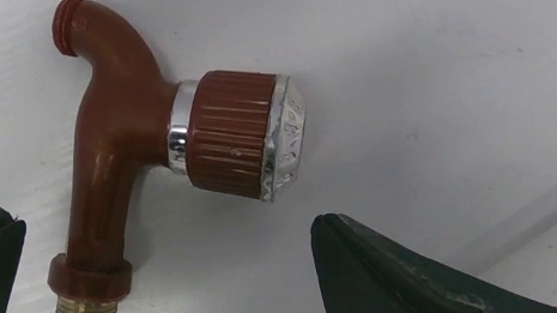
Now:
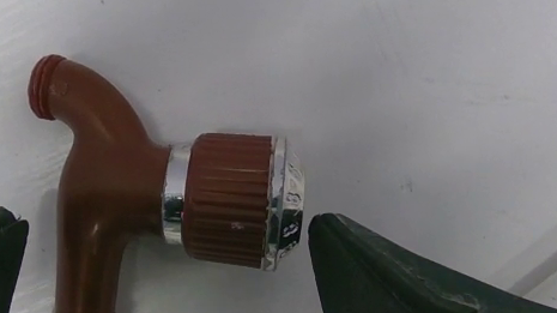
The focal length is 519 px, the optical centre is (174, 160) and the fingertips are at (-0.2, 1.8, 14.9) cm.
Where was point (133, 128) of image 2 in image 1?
[147, 65]
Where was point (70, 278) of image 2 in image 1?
[83, 203]
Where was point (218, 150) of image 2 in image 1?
[224, 86]
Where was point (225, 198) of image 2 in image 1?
[228, 130]
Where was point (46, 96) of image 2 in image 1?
[68, 33]
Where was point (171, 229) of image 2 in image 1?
[177, 158]
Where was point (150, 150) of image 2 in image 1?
[161, 85]
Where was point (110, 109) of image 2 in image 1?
[127, 47]
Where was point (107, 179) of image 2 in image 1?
[120, 112]
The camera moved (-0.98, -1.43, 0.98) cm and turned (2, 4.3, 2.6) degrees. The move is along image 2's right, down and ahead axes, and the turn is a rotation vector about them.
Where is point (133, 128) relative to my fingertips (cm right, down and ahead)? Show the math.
Match in image 1: (147, 65)
Lens distortion: small
Corrected for the turn = (147, 65) rotated by (-2, -4.3, -2.6) degrees = (104, 85)
Parallax in y = 85 - 128 = -43 px
Pixels from centre = 85 - 160 = -75 px
Depth = (focal length * move down - pixels from centre * move ahead) / parallax = (519 * (-1.43) - (-75) * 0.98) / (-43) = (-742.17 - (-73.5)) / (-43) = -668.67 / (-43) = 15.6 cm
Right of the camera = (x - centre x) * depth / focal length = (133 - 174) * 15.6 / 519 = -1.2 cm
Down from the camera = (y - centre y) * depth / focal length = (128 - 160) * 15.6 / 519 = -1.0 cm
Offset = (right, down, depth) - fingertips = (-1.2, -1.0, 15.6) - (-0.2, 1.8, 14.9) = (-1.0, -2.8, 0.7) cm
Would the fingertips close on that exact spot? no
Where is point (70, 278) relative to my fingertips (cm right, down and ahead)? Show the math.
Match in image 1: (83, 203)
Lens distortion: small
Corrected for the turn = (83, 203) rotated by (-2, -4.3, -2.6) degrees = (44, 227)
Parallax in y = 227 - 278 = -51 px
Pixels from centre = 227 - 160 = 67 px
Depth = (focal length * move down - pixels from centre * move ahead) / parallax = (519 * (-1.43) - 67 * 0.98) / (-51) = (-742.17 - 65.66) / (-51) = -807.83 / (-51) = 15.8 cm
Right of the camera = (x - centre x) * depth / focal length = (70 - 174) * 15.8 / 519 = -3.2 cm
Down from the camera = (y - centre y) * depth / focal length = (278 - 160) * 15.8 / 519 = 3.6 cm
Offset = (right, down, depth) - fingertips = (-3.2, 3.6, 15.8) - (-0.2, 1.8, 14.9) = (-3.0, 1.8, 0.9) cm
Would the fingertips close on that exact spot? no
